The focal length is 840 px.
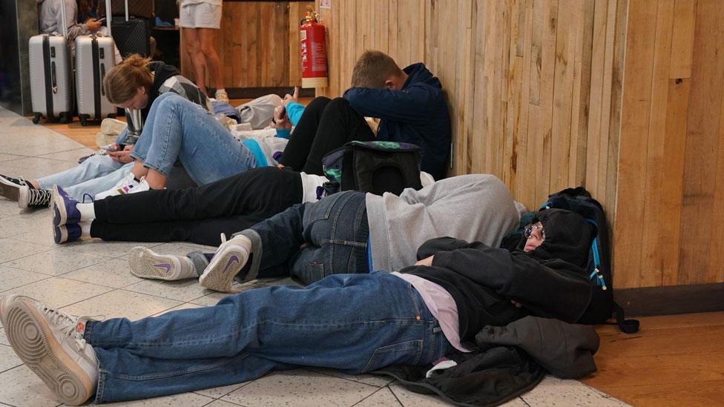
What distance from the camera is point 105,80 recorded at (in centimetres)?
421

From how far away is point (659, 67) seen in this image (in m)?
2.62

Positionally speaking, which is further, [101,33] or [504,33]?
[101,33]

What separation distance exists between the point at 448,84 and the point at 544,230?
5.48 feet

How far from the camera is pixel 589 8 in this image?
2.77 metres

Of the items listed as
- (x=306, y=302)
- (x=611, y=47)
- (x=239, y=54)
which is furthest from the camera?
(x=239, y=54)

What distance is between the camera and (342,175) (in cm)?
335

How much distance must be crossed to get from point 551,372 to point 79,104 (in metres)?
5.99

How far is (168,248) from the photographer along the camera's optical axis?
352 cm

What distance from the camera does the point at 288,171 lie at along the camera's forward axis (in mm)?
3457

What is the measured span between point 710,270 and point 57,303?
7.20 ft

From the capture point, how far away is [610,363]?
2.41m

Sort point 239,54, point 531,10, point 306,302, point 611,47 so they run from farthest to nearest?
point 239,54 → point 531,10 → point 611,47 → point 306,302

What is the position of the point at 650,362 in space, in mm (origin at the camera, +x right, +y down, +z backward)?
(838, 461, -2424)

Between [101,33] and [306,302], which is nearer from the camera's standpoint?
[306,302]

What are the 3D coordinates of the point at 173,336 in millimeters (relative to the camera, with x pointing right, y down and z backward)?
(-466, 331, -2068)

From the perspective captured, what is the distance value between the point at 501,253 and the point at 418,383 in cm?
43

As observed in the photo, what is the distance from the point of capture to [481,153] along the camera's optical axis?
12.2 ft

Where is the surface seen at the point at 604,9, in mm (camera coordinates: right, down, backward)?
(781, -625, -2686)

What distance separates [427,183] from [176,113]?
119 cm

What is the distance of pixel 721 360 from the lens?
2439 mm

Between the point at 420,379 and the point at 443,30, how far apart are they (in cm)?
233

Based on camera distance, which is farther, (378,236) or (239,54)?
(239,54)
